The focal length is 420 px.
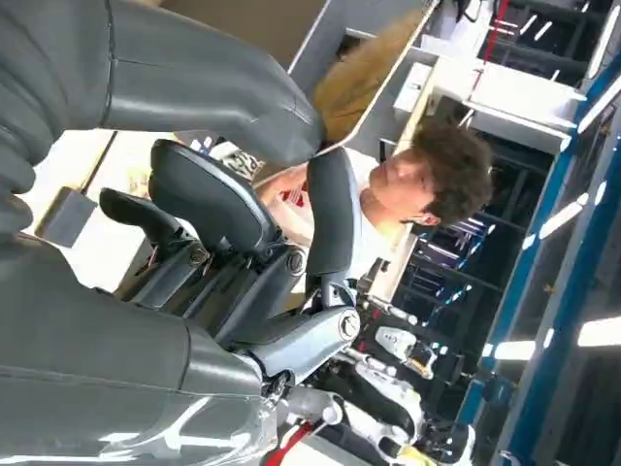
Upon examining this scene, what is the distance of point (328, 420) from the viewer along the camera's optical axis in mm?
1764

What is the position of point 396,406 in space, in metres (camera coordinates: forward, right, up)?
(1.852, 0.384, -0.773)

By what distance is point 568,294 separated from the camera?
377.9 centimetres

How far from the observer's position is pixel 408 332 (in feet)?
13.94

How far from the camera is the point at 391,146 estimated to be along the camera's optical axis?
2.81m

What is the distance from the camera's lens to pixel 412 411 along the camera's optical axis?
185.5cm

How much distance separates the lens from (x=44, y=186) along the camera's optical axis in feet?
1.61

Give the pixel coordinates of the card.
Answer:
(366, 72)

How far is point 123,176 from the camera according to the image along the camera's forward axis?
23.51 inches

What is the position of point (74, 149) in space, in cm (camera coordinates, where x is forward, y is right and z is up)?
(50.7, -28.2, 10.0)

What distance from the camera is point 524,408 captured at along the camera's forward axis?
140.73 inches
